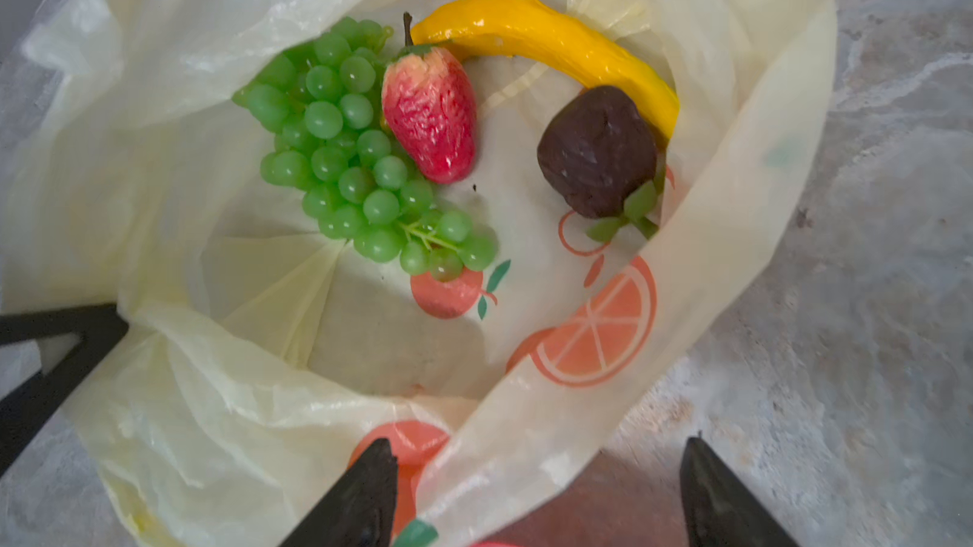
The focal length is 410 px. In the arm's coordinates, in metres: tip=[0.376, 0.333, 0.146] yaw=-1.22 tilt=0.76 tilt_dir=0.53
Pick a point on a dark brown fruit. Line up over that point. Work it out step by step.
Dark brown fruit: pixel (597, 144)
Spot straight below the gripper: (556, 421)
Offset right in the picture ≈ 0.020 m
Offset up in the picture ≈ 0.109 m
Picture right, in the arm's axes = (cos(yaw), sin(yaw)) = (cos(-1.22), sin(-1.22)) = (0.344, -0.939)
Picture up, in the arm's axes = (-sin(yaw), cos(yaw)) = (0.939, 0.344)
Move = offset right × picture right + offset up × picture up = 0.020 × (0.344, -0.939) + 0.109 × (0.939, 0.344) = (0.109, 0.019) m
Goal = tip + move = (0.376, 0.333) + (0.109, 0.019) = (0.485, 0.352) m
Distance to move = √(0.109² + 0.019²) = 0.111 m
Already lined up (within 0.02 m)? 0.111 ≥ 0.02, so no
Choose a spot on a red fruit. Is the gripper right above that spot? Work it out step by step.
Red fruit: pixel (427, 93)
Spot straight below the gripper: (556, 421)
Offset right in the picture ≈ -0.068 m
Offset up in the picture ≈ 0.147 m
Picture right, in the arm's axes = (cos(yaw), sin(yaw)) = (cos(-1.22), sin(-1.22)) = (0.344, -0.939)
Picture up, in the arm's axes = (-sin(yaw), cos(yaw)) = (0.939, 0.344)
Move = offset right × picture right + offset up × picture up = -0.068 × (0.344, -0.939) + 0.147 × (0.939, 0.344) = (0.115, 0.114) m
Goal = tip + move = (0.376, 0.333) + (0.115, 0.114) = (0.491, 0.447) m
Distance to move = √(0.115² + 0.114²) = 0.162 m
Lined up (within 0.02 m)? 0.162 ≥ 0.02, so no
